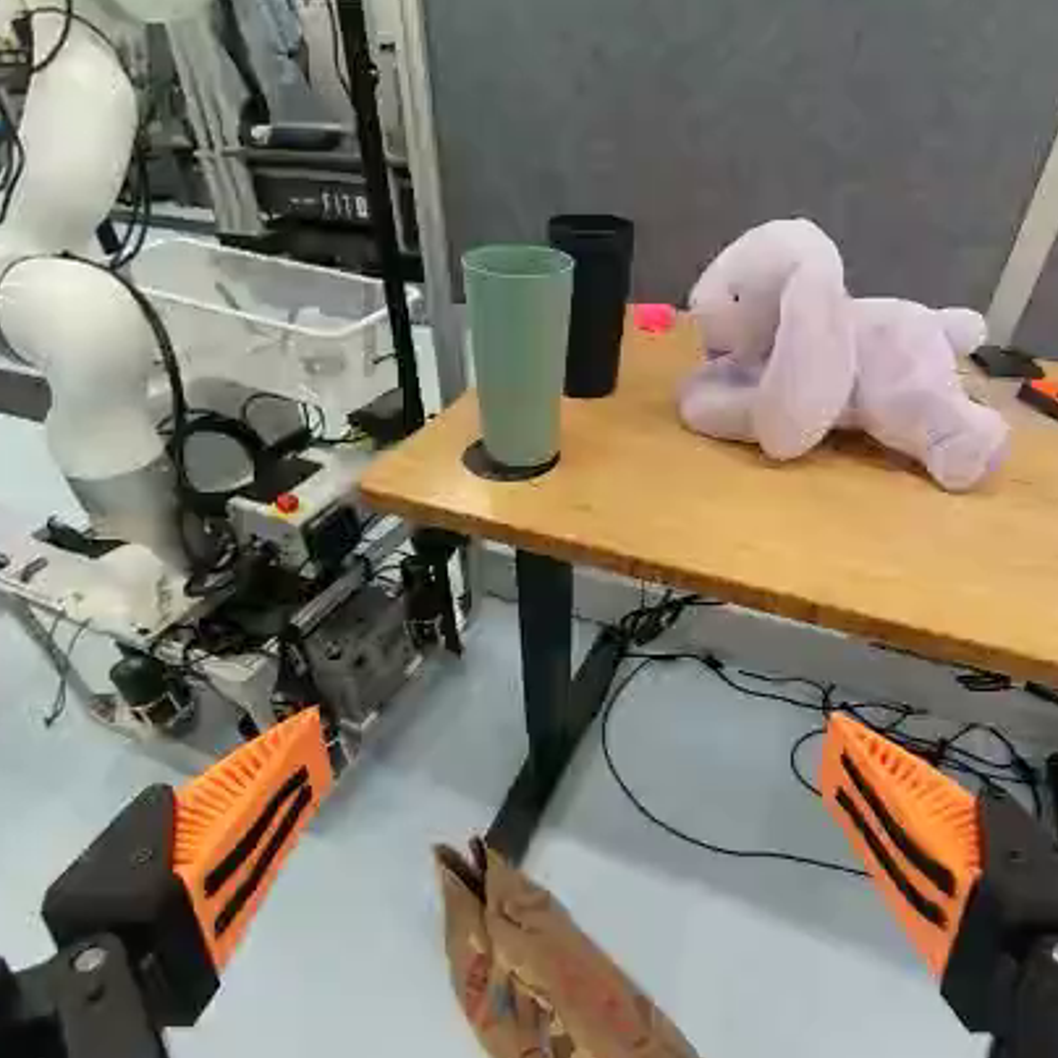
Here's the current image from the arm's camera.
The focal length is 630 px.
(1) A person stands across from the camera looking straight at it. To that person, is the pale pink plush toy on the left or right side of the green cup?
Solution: Left
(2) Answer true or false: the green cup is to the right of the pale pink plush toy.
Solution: False
